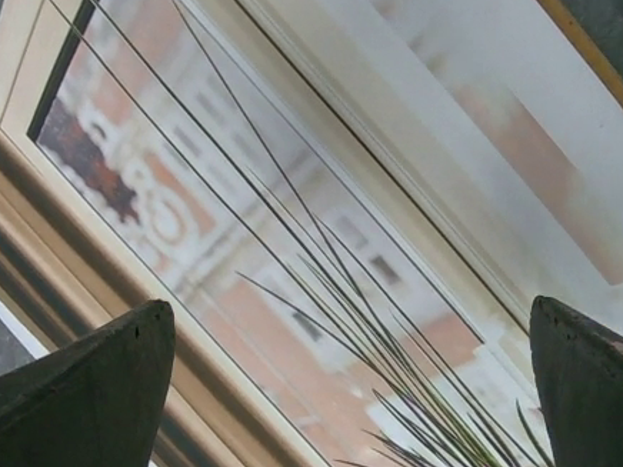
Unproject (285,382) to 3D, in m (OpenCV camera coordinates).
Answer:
(-0.009, 0.055, 0.230)

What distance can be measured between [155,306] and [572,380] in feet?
0.291

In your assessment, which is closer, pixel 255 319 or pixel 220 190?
pixel 220 190

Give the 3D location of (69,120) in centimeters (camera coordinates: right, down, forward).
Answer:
(-8.4, -3.9, 22.2)

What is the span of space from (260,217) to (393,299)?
0.161 feet

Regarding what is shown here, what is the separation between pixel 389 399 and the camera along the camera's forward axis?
0.675ft

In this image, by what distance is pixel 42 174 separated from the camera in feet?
0.806

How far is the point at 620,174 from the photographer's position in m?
0.131

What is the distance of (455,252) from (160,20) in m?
0.105

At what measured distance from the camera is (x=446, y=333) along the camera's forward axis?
0.179 metres

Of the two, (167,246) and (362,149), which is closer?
(362,149)

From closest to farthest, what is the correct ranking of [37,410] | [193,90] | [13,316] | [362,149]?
[37,410]
[362,149]
[193,90]
[13,316]

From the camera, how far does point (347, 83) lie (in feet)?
0.513

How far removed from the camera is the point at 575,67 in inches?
4.94

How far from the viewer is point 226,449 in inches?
10.86

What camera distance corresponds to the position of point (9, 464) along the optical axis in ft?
0.265

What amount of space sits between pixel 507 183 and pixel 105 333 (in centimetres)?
9.5

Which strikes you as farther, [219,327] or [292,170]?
[219,327]

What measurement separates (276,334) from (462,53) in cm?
12.2

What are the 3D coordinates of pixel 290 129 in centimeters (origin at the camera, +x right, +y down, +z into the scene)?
(-0.5, -2.9, 17.3)

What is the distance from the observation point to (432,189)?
0.519ft

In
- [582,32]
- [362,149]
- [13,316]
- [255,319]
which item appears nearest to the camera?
[582,32]

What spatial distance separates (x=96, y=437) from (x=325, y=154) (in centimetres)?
9.5
